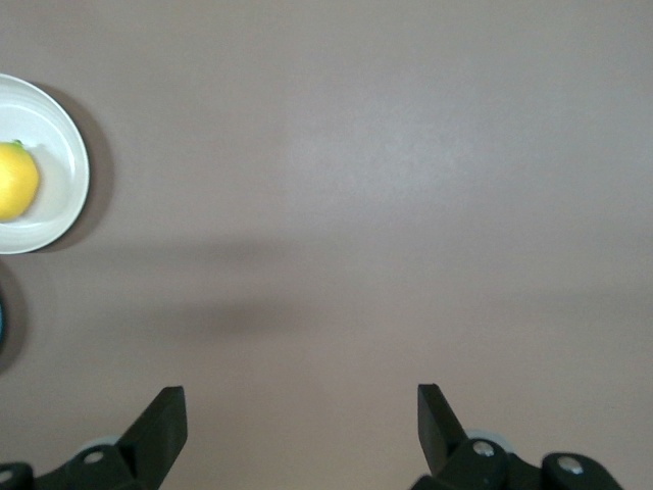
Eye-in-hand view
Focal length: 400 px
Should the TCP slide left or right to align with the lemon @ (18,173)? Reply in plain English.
The side of the gripper that the lemon @ (18,173) is on is the left.
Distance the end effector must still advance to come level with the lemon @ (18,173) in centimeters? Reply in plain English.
Depth-wise, along the approach, the lemon @ (18,173) lies in front of the fingers by 27 cm.
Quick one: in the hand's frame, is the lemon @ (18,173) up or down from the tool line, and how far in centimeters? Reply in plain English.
Aligning the fingers with the lemon @ (18,173), as seen in the wrist camera, takes a vertical move of 11 cm up.
